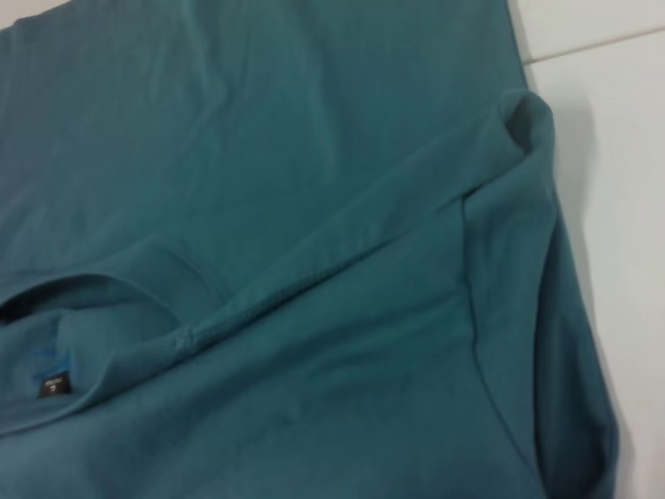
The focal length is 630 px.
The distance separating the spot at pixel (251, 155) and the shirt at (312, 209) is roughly 2 in.
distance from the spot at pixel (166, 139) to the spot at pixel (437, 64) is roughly 6 in
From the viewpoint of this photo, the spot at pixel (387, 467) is 9 in away.
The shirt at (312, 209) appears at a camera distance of 12 in.
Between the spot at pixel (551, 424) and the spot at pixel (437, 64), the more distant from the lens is the spot at pixel (437, 64).
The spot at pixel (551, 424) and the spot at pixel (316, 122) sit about 7 in from each other.
